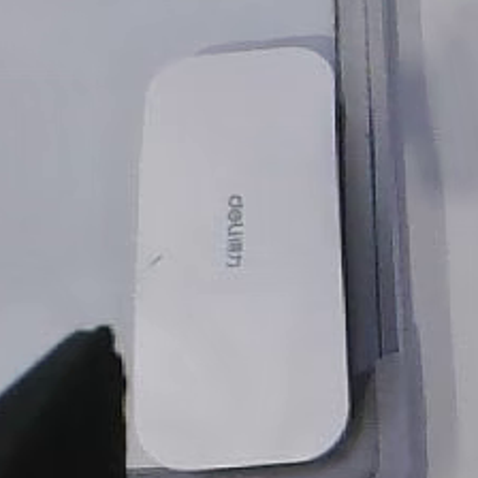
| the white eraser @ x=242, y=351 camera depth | 29 cm. |
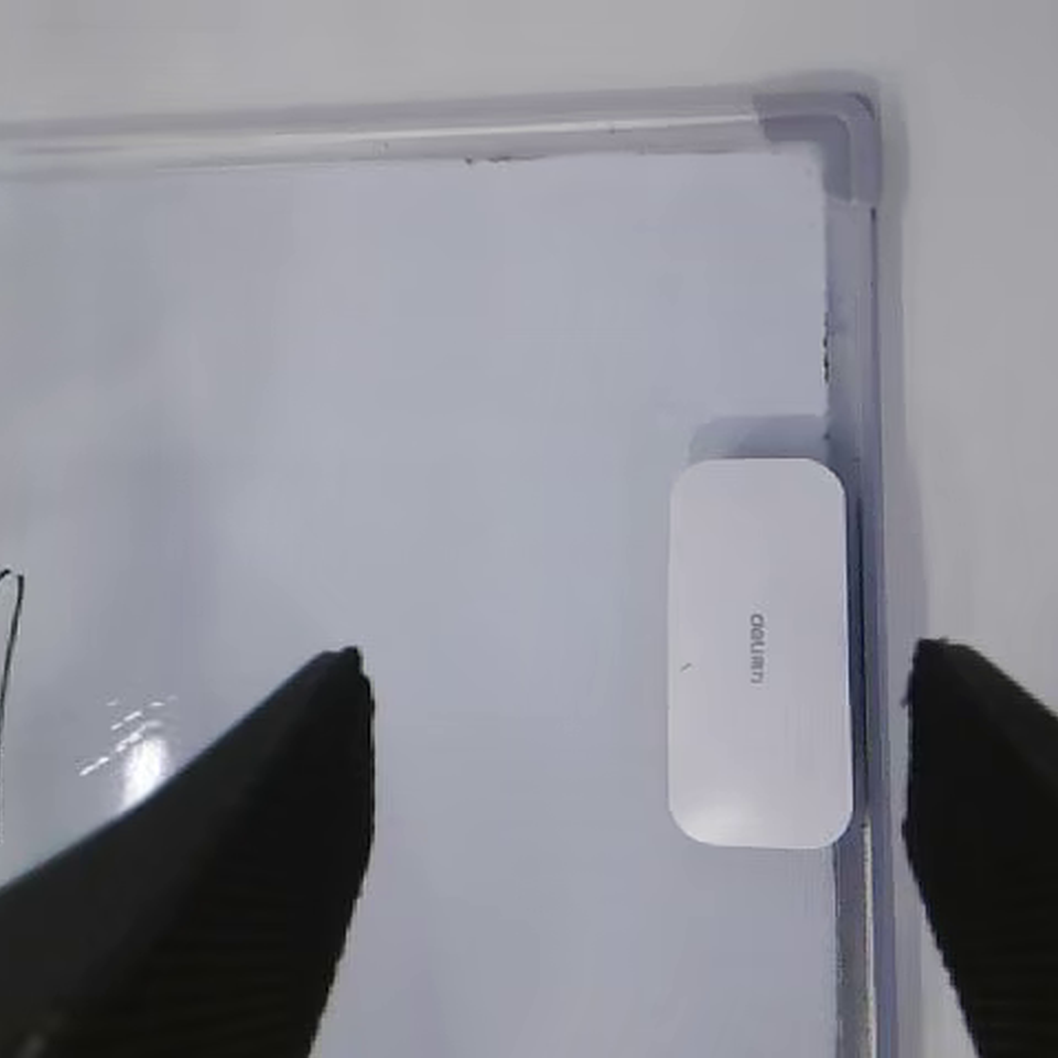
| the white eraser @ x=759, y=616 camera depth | 37 cm. |
